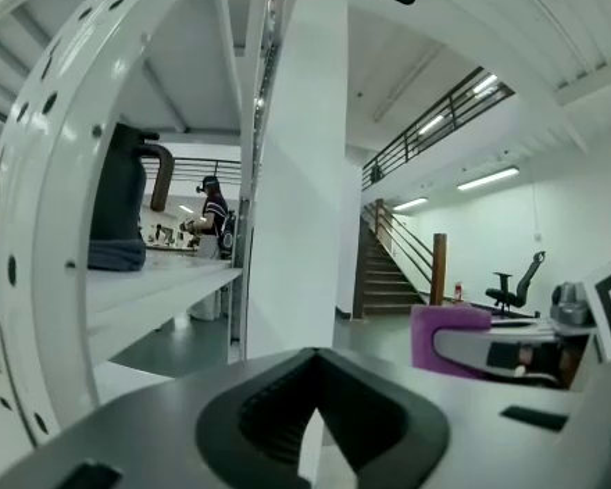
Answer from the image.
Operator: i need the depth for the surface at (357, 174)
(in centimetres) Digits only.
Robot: 279
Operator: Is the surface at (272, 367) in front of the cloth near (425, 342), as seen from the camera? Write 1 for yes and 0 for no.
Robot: 1
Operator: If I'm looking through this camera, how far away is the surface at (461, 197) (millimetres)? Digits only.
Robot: 3537
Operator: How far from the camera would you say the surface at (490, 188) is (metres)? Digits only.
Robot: 2.93
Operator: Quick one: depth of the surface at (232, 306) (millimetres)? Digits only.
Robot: 594
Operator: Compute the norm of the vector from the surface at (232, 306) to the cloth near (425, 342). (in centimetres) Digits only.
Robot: 54
